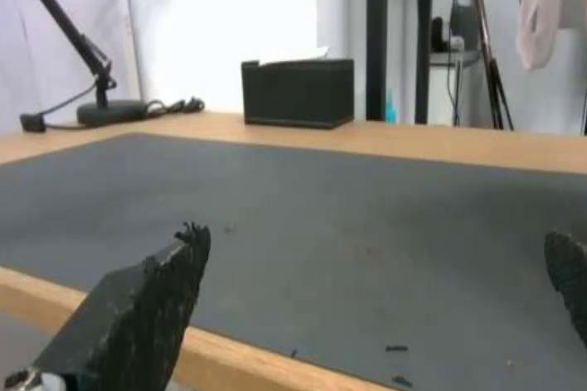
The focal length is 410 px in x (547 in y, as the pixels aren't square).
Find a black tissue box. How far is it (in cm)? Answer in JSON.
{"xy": [299, 92], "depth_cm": 77.8}
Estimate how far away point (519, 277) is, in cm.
31.5
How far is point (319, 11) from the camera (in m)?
0.885
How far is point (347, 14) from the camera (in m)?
1.019
